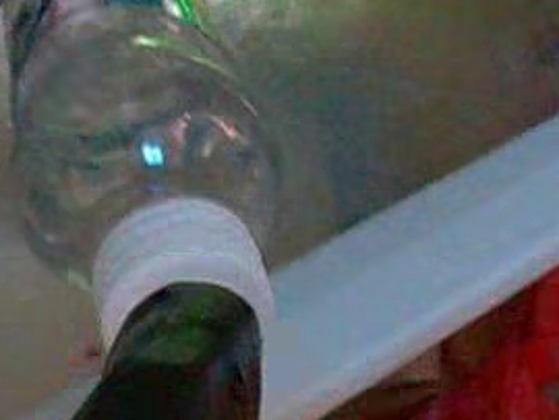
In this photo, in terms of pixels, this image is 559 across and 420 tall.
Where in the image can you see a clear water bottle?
(127, 137)

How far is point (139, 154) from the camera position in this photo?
0.162 meters

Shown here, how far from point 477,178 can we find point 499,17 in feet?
0.287

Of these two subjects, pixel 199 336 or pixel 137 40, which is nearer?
pixel 199 336

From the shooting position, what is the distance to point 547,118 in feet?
0.727

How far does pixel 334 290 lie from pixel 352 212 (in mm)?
31

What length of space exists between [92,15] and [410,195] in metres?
0.083

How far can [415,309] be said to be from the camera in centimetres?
17.6

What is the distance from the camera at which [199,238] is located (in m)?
0.131

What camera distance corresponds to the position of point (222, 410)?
0.080m

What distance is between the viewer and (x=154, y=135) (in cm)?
16.4

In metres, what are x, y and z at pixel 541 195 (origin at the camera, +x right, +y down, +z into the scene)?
(0.061, -0.003, 0.194)

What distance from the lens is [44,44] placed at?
0.186 metres

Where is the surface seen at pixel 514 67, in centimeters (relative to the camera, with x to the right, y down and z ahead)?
(6.8, -4.1, 24.4)

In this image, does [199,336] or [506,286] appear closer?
[199,336]

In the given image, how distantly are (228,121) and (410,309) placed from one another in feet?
0.175

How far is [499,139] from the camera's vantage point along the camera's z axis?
0.716ft
